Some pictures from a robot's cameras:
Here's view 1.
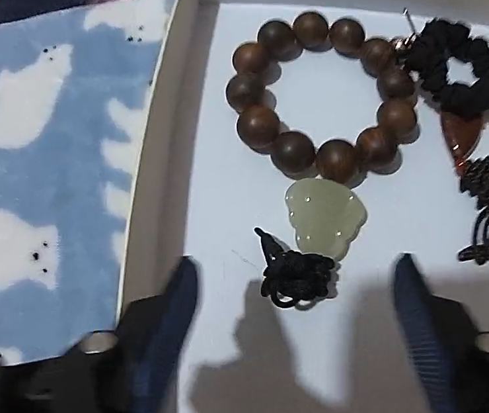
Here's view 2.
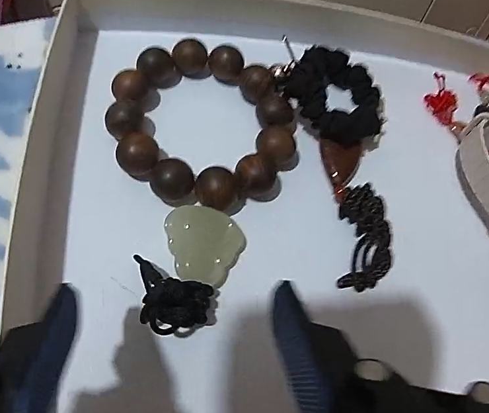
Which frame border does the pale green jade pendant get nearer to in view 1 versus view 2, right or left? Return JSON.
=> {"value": "right"}
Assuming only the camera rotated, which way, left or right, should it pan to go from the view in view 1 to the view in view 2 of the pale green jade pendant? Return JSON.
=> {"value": "right"}
